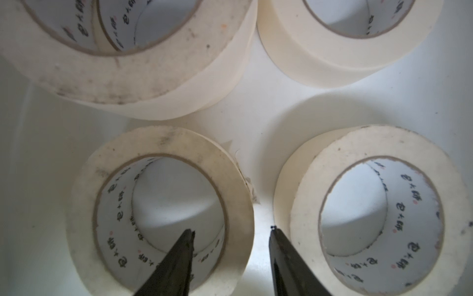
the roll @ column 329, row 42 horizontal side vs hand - right
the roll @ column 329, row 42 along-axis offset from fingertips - 55 mm
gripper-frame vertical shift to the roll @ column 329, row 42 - 95 mm up
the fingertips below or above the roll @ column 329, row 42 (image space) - below
